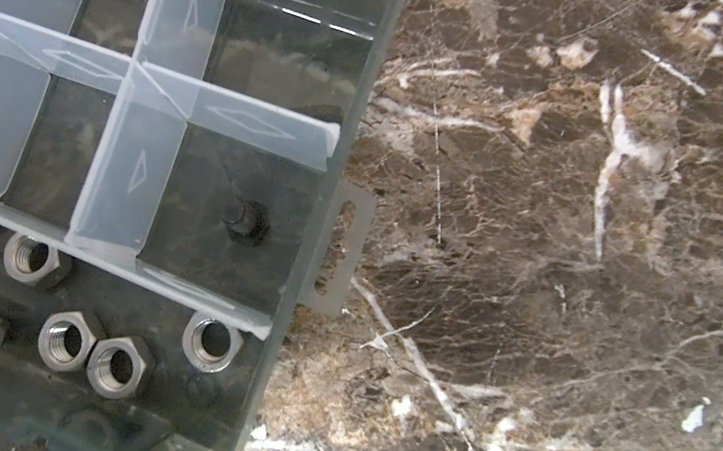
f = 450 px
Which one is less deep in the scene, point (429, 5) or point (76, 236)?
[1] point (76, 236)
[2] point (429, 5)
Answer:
1
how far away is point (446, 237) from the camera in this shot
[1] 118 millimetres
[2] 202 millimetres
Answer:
2
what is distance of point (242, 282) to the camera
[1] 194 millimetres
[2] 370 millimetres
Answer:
1
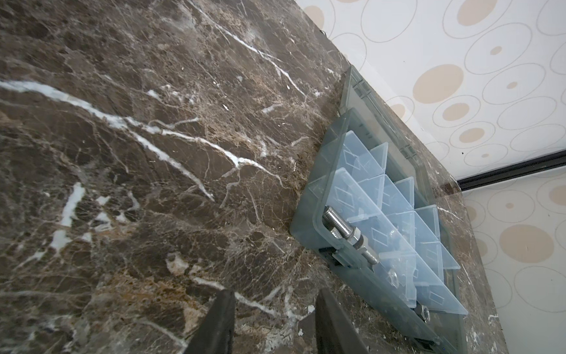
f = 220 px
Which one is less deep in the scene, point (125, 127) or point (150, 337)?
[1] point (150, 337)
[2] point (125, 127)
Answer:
1
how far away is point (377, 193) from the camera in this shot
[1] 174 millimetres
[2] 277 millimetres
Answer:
2
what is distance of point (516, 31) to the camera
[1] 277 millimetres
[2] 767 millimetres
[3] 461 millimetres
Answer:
3
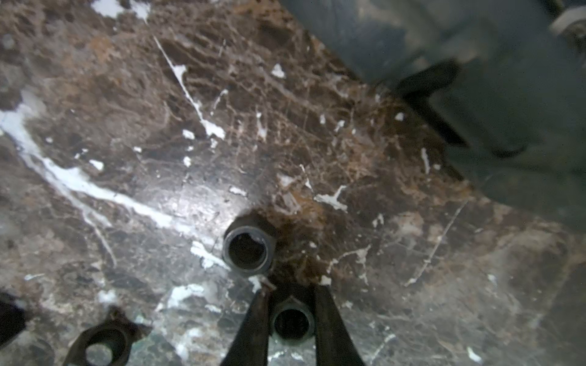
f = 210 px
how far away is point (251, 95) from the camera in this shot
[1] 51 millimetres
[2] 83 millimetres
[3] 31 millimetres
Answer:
2
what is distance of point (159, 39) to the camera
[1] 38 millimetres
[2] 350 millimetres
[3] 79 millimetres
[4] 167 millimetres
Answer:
3
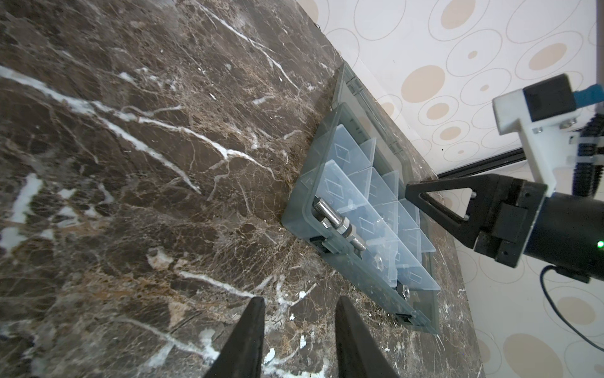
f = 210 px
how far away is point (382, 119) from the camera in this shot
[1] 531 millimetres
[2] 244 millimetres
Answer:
1
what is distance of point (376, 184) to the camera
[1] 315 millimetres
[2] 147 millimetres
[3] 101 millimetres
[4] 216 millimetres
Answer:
1
